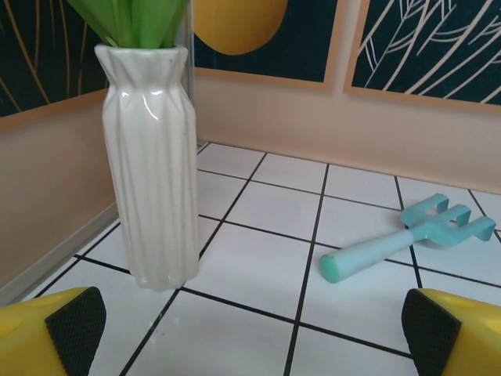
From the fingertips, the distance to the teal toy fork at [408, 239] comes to 26 cm.
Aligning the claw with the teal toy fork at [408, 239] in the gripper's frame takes 16 cm to the right and 11 cm down.
